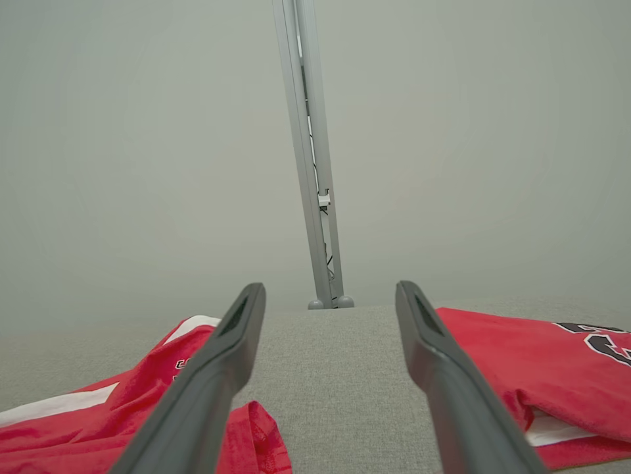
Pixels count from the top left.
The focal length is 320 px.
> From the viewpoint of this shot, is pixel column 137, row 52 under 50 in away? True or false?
true
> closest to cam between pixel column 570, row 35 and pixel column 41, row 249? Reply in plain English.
Pixel column 570, row 35, by the look of it.
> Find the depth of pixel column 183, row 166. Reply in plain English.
It's roughly 28.5 in from the lens.
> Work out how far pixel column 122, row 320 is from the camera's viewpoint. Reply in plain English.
It's 32.6 in away.
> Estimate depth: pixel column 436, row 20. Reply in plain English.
The depth is 24.4 in.
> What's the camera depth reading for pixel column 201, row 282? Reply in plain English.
About 31.4 in from the camera.
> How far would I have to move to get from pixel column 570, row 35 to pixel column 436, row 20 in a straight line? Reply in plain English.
My estimate is 10.1 in.
